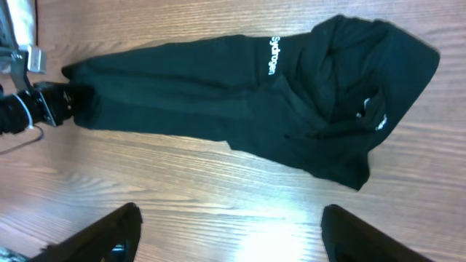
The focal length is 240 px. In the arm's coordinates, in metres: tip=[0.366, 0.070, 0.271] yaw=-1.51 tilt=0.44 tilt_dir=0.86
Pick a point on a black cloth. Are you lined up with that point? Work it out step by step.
Black cloth: at (269, 94)
Going straight down, the gripper lands at: (289, 134)
Offset right in the picture ≈ -0.028 m
Offset up in the picture ≈ 0.055 m
Picture right, in the arm's axes = (cos(yaw), sin(yaw)) = (cos(-1.51), sin(-1.51)) = (0.061, -0.998)
Picture up, in the arm's axes = (-sin(yaw), cos(yaw)) = (0.998, 0.061)
Move = offset right × picture right + offset up × picture up = -0.028 × (0.061, -0.998) + 0.055 × (0.998, 0.061) = (0.053, 0.031) m
Goal = tip + move = (0.366, 0.070) + (0.053, 0.031) = (0.419, 0.101) m
Length of the move = √(0.053² + 0.031²) = 0.061 m
Lined up (within 0.02 m)? 0.061 ≥ 0.02, so no
